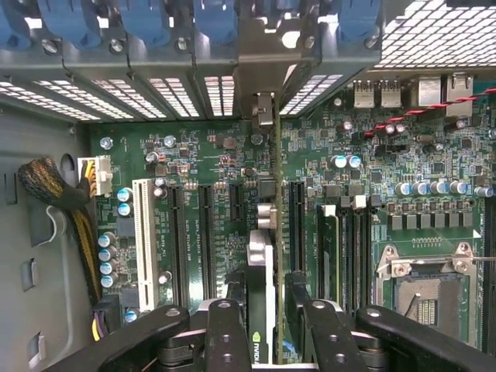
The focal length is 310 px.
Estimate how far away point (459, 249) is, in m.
0.220
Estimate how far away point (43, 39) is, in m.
0.093
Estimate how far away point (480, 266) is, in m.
0.223
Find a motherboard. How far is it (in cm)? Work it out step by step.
Pixel: (383, 222)
Edges: (97, 211), (487, 222)
Size in the image = sqrt((487 - 97)**2 + (222 - 211)**2) = 390 px
Real size ~ 27.8 cm
Distance from the camera = focal length * real size / size in the image = 310 * 27.8 / 390 = 22.1 cm
